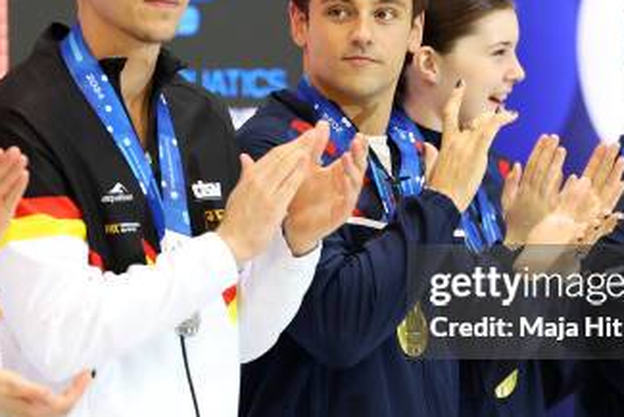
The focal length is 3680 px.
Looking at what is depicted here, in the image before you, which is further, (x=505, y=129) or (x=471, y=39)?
(x=505, y=129)

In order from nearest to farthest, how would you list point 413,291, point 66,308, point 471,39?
point 66,308
point 413,291
point 471,39

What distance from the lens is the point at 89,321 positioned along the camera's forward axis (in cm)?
609

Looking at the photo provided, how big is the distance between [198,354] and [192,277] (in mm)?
330

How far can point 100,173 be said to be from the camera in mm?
6432

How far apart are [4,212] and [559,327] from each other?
2974 millimetres

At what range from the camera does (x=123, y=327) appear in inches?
241

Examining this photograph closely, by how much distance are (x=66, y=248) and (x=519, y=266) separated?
2.07 m

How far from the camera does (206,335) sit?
21.5ft

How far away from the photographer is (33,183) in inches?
250

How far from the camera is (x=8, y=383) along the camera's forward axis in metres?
5.74

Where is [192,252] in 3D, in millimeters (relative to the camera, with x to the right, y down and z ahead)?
(-203, 75, 6270)

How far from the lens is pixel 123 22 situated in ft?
21.9

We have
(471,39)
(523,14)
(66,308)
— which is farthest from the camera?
(523,14)

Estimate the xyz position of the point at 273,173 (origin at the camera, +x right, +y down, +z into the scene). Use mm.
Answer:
(-67, -61, 6457)

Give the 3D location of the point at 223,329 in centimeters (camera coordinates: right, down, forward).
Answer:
(-16, 22, 667)

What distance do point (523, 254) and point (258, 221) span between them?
1.77 metres

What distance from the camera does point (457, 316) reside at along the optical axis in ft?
26.1

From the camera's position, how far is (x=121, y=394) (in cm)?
633

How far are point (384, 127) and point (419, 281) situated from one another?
2.58 ft

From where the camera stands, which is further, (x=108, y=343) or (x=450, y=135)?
(x=450, y=135)

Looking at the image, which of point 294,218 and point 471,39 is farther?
point 471,39

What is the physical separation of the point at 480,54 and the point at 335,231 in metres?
1.53
